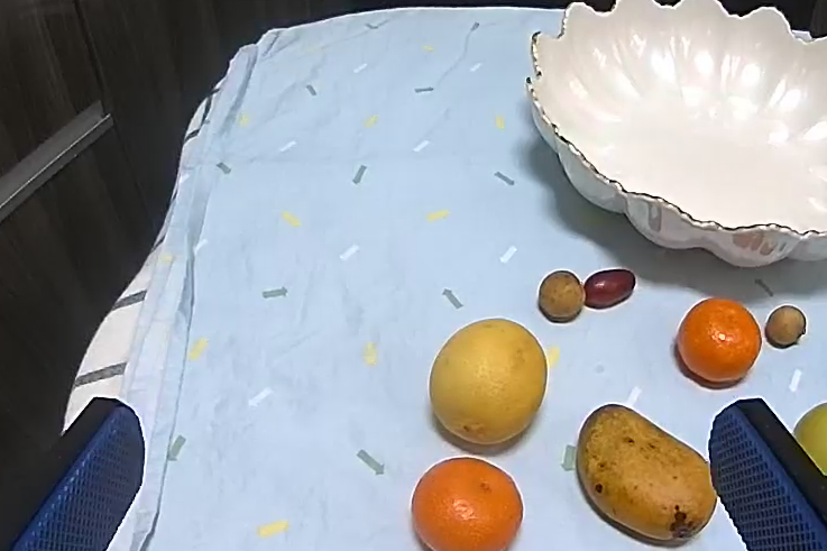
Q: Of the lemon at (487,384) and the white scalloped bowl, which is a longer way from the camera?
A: white scalloped bowl
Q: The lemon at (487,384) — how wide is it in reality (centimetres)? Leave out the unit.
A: 5.0
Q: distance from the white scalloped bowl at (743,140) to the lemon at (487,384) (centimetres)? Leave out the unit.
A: 31.6
